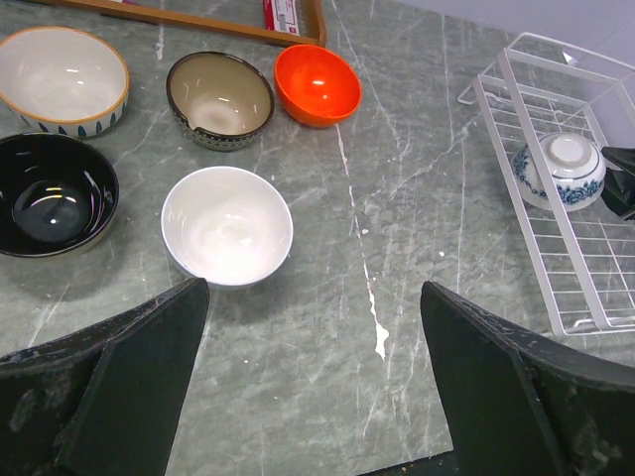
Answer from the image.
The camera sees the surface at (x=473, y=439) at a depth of 0.099 m.
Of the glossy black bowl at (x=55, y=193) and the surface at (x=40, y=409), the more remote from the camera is the glossy black bowl at (x=55, y=193).
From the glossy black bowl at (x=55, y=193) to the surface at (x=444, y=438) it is 0.458 m.
